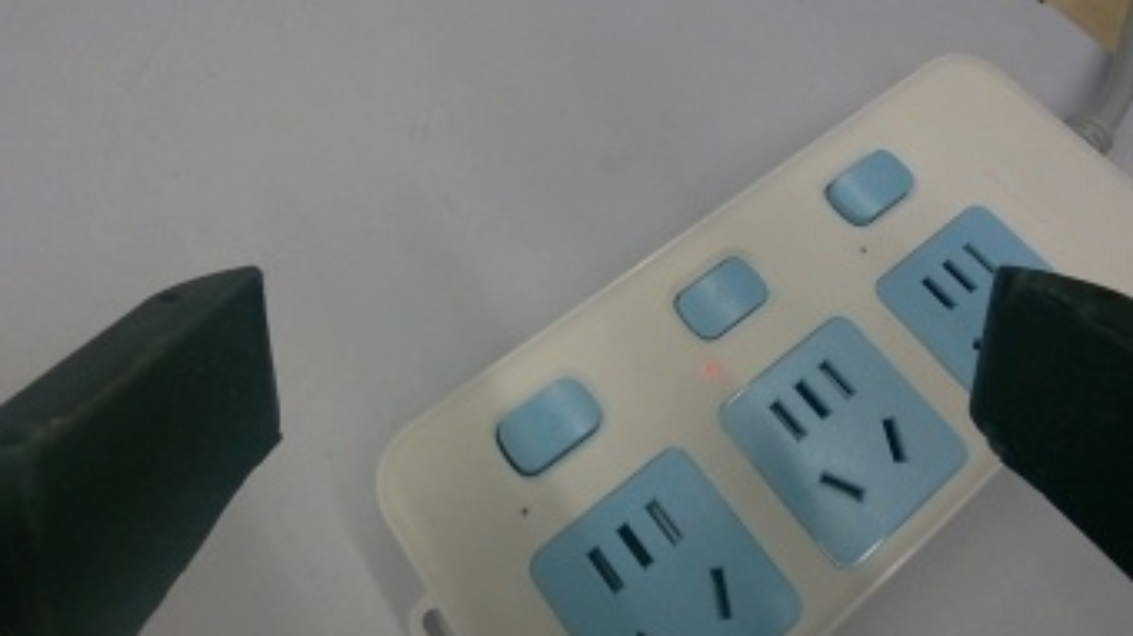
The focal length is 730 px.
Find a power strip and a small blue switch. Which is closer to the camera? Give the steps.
Power strip: pixel (691, 471), depth ≈ 12.7 cm
Small blue switch: pixel (871, 188), depth ≈ 15.0 cm
Comparison: 12.7 < 15.0
Closer to the camera: power strip
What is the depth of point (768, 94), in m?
0.199
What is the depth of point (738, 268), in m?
0.144
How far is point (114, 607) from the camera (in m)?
0.064
